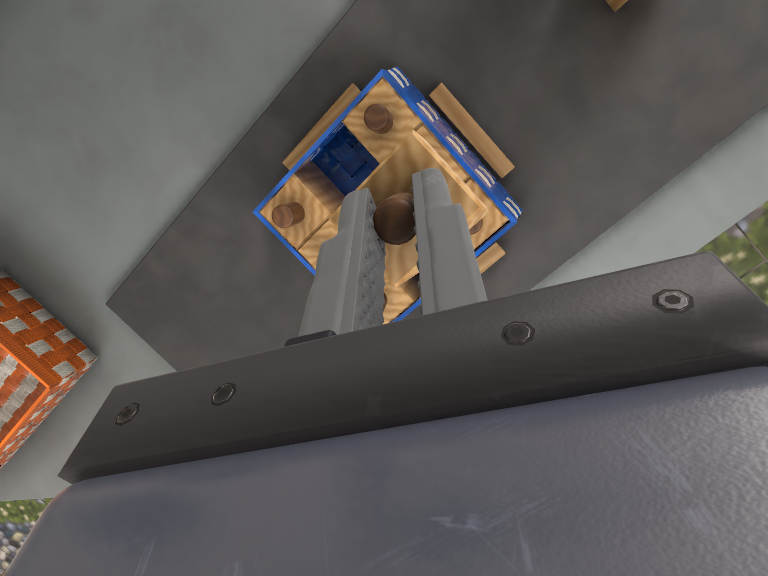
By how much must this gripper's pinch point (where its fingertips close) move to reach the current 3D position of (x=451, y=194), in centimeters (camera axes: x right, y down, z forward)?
(2.0, -0.4, 0.2)

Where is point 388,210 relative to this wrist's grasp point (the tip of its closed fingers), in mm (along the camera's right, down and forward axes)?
(-4, 6, -17)

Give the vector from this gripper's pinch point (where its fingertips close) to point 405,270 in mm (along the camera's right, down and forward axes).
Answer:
(3, 24, 13)

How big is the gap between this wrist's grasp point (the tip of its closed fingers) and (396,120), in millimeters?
144

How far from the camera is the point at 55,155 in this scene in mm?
416

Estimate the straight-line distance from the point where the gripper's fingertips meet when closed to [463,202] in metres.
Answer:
0.025

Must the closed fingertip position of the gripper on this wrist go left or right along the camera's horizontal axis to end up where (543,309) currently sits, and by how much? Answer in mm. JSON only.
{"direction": "right", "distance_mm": 19}

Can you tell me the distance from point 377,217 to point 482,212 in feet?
0.194

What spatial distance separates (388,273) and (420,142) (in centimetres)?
5.1

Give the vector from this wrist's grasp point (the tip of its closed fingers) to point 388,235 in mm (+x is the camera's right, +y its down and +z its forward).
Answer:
(-4, 14, -14)

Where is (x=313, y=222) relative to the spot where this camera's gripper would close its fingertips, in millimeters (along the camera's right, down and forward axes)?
(-56, -16, 147)

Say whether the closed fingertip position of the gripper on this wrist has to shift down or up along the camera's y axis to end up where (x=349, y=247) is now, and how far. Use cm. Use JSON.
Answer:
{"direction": "down", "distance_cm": 1.9}

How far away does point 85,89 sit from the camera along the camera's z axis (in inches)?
15.48

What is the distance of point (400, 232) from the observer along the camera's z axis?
13.8 cm

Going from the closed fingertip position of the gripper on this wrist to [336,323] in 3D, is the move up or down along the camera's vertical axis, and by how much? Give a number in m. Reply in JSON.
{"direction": "down", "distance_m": 0.039}

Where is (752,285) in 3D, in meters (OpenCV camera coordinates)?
(0.946, -0.006, 1.059)

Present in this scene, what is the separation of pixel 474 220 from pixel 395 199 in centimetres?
6.1

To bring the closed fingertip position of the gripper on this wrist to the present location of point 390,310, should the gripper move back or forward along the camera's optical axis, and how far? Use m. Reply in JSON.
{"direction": "forward", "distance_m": 0.158}

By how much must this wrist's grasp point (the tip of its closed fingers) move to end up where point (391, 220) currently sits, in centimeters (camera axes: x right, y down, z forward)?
(-0.3, 0.9, -1.6)

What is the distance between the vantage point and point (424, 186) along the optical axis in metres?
0.133
